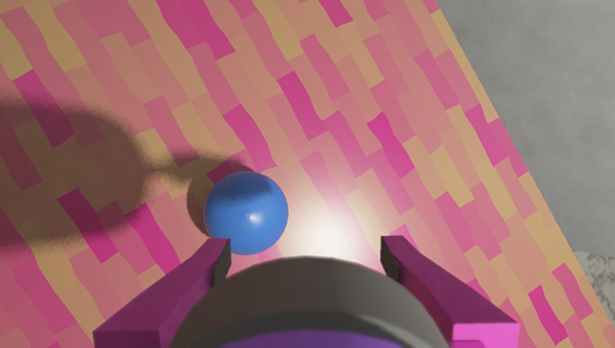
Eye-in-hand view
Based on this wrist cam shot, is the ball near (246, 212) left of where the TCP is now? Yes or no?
Yes.
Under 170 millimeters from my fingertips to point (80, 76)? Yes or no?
No.
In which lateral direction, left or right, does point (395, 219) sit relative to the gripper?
right
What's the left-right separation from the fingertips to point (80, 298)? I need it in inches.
left: 7.2
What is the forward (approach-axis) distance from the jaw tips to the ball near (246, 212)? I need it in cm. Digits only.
10.3
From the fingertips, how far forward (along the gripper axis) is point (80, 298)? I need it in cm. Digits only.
12.6
